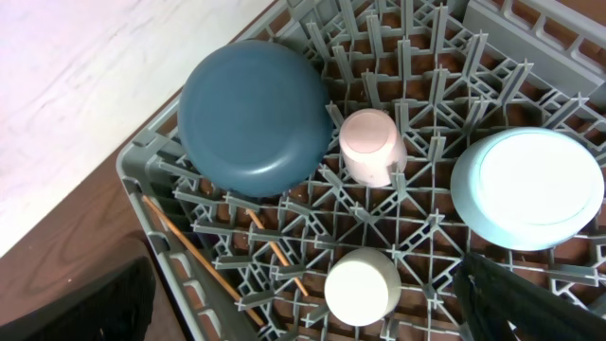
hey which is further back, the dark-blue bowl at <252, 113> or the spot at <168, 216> the spot at <168, 216>
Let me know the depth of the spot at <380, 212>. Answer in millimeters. 371 mm
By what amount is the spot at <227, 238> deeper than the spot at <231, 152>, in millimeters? 76 mm
